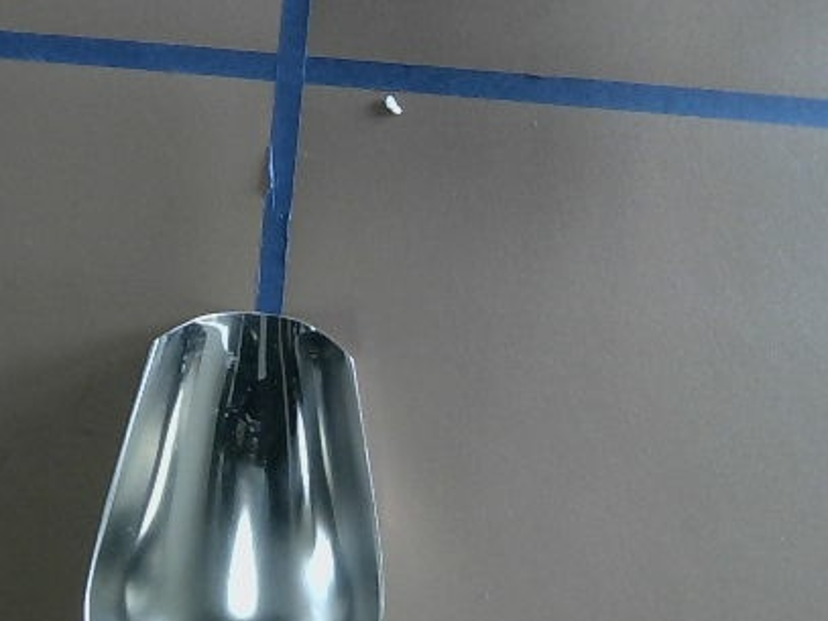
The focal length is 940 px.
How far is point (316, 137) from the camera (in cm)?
33.9
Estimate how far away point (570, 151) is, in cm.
33.8
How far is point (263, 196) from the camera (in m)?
0.34
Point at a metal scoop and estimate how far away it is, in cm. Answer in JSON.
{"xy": [234, 583], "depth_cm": 31.4}
